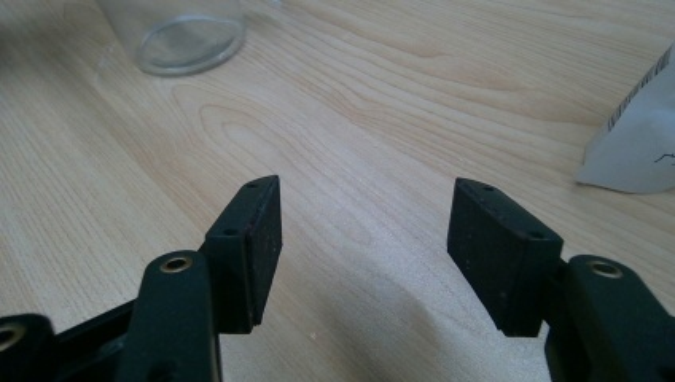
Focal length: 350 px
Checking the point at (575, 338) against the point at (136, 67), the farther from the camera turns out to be the point at (136, 67).
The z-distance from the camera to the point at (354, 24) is 0.239 m.
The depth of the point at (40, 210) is 0.155 m.
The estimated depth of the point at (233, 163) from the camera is 0.166 m.
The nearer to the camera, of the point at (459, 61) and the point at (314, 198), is the point at (314, 198).
